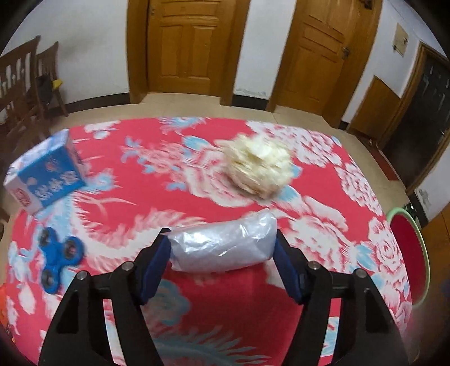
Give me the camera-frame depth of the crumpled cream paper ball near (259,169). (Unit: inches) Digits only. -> 6.0
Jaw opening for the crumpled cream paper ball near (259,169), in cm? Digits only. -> 6.6
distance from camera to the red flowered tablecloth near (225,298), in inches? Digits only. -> 4.5
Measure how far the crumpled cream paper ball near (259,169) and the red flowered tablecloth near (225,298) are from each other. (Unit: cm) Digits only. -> 11.4
